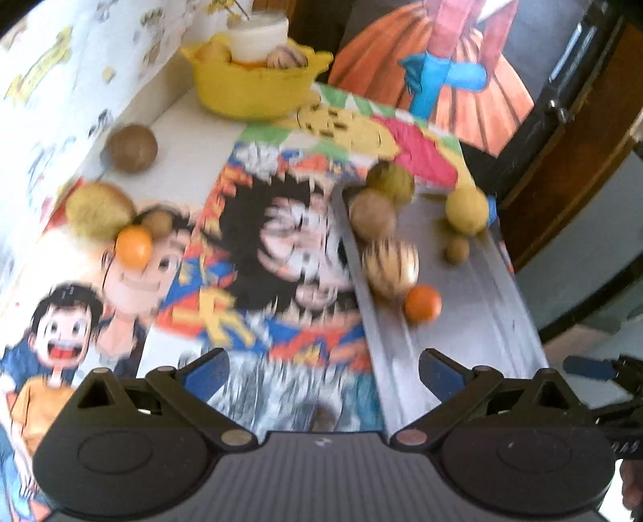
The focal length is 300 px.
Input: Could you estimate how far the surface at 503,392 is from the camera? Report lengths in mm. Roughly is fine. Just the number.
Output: 76
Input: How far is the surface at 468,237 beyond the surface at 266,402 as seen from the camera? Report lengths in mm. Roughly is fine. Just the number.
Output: 150
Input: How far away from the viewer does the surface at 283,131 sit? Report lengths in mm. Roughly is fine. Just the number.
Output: 378
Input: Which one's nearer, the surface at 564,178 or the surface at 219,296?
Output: surface at 219,296
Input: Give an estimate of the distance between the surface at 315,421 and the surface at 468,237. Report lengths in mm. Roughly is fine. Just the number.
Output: 282
